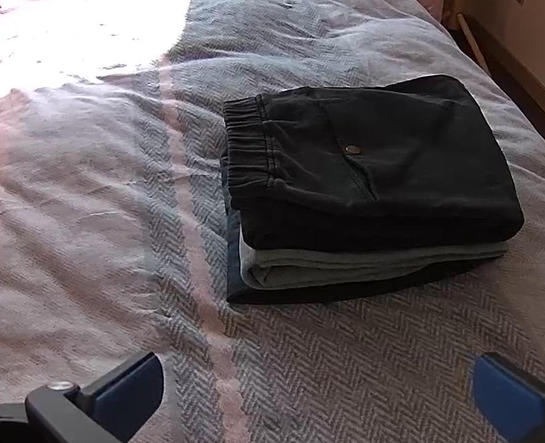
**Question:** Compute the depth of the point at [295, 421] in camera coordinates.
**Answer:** 45.3cm

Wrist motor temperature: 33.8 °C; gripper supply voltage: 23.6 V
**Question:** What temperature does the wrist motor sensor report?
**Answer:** 33.8 °C

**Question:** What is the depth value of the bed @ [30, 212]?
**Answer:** 64.6cm

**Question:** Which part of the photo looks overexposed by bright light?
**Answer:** The upper left corner is washed out by bright light.

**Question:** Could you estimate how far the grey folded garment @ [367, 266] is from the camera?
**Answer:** 50.3cm

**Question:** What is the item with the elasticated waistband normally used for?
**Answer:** Wearing as clothing

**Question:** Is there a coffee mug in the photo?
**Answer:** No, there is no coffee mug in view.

